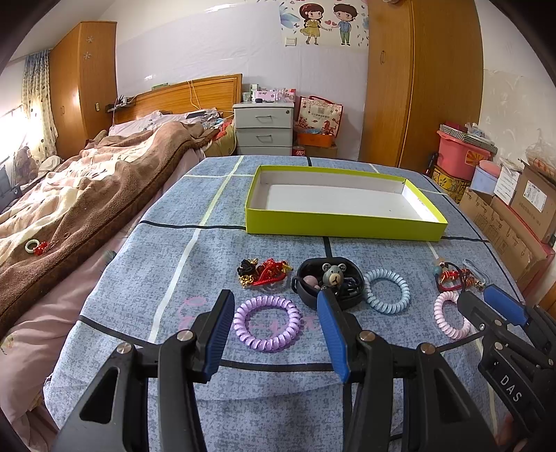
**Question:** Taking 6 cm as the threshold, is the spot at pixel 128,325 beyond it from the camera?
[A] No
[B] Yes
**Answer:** B

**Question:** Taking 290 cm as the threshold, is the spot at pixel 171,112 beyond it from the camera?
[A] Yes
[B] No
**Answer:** B

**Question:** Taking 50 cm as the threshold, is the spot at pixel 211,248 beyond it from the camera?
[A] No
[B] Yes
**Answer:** A

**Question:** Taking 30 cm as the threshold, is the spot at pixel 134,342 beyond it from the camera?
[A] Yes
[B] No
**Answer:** B

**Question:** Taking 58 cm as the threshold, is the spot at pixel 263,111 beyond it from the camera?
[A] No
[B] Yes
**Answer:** B

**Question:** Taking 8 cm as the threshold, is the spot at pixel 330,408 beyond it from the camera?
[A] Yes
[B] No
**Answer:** A

